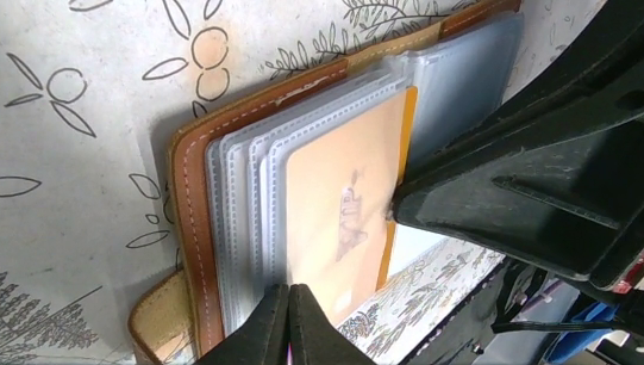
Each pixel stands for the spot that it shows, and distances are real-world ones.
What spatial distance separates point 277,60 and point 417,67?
0.050 metres

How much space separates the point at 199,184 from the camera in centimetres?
11.7

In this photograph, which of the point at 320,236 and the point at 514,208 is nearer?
the point at 320,236

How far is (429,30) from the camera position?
6.55 inches

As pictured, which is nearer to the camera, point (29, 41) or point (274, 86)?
point (29, 41)

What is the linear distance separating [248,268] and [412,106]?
71 mm

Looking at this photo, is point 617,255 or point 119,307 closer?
point 119,307

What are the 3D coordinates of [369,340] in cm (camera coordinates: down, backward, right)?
(8.0, -25.5, 2.4)

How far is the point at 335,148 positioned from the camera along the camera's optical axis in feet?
0.452

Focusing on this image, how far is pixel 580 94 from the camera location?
0.573ft

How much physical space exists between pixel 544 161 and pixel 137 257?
0.433ft

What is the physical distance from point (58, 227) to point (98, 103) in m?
0.027

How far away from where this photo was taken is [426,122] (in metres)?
0.173

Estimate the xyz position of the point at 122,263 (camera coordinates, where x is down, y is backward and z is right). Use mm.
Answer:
(19, -116, -47)

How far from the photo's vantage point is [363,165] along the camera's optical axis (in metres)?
0.152

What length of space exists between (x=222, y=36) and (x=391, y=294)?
17.0 centimetres

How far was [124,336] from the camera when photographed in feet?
0.415

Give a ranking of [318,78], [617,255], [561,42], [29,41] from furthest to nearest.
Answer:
[561,42], [617,255], [318,78], [29,41]

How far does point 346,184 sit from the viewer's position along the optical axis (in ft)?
0.491

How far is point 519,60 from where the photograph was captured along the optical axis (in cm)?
23.6

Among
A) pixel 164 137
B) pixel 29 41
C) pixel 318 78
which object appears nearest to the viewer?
pixel 29 41

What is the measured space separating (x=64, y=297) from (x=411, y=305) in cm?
20.4

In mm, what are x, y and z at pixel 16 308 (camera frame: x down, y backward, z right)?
(26, -100, -63)
